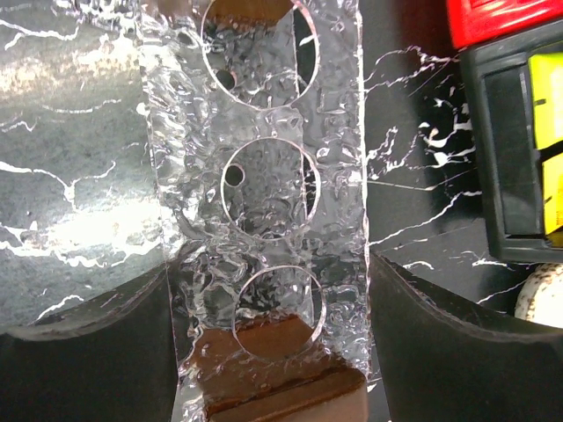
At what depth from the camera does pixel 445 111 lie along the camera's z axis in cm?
20.9

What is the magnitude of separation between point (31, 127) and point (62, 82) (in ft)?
0.091

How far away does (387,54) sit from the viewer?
19.6 centimetres

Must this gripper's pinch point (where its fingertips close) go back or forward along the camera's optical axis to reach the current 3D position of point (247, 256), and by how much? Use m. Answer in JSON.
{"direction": "back", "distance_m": 0.026}

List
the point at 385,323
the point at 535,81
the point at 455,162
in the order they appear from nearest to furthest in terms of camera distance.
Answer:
the point at 385,323, the point at 535,81, the point at 455,162

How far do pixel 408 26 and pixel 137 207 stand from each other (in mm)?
183

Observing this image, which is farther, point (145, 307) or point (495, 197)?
point (495, 197)

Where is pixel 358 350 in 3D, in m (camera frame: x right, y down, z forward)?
(0.030, 0.056, 0.141)

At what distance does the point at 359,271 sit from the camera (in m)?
0.136

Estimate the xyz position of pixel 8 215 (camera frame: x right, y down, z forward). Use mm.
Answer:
(-142, 1, 175)

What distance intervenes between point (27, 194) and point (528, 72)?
0.842ft

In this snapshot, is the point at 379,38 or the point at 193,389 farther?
the point at 379,38

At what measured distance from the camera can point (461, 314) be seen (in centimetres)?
7.9

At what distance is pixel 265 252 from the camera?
12.4cm

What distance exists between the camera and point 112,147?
17.8cm

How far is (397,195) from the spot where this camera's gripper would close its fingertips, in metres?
0.101

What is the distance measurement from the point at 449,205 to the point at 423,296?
150 millimetres

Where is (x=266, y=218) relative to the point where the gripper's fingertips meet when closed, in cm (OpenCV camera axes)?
(-0.5, -1.8, -2.6)

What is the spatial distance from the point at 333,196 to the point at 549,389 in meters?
0.086

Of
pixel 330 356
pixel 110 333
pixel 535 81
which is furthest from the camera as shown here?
pixel 535 81

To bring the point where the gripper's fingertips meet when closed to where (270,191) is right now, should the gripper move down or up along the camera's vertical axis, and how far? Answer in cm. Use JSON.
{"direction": "up", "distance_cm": 2.8}

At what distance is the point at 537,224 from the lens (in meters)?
0.185

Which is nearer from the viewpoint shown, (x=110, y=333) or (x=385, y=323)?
(x=110, y=333)

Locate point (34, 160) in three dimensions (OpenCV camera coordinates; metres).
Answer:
(-0.127, -0.028, 0.173)

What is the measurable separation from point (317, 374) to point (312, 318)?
24 mm

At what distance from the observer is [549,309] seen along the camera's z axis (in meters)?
0.248

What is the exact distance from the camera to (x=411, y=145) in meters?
0.209
